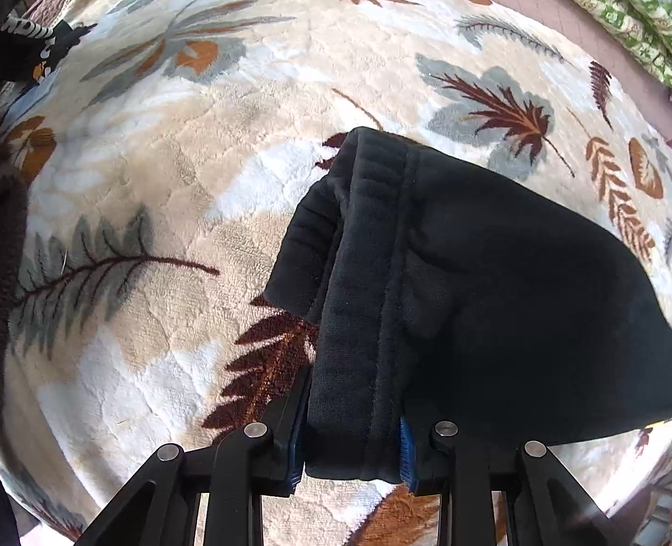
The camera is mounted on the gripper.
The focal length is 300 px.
what is distance of the point at <253, 76> to the camera
Use m.

approximately 0.149 meters

Would the point at <336, 386> be farther from the viewpoint than the black fleece pants at <479, 276>? Write 1 for yes and 0 for no.

0

Give the pixel coordinates of a leaf-patterned blanket.

<161, 170>

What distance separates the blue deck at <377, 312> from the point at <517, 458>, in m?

not visible

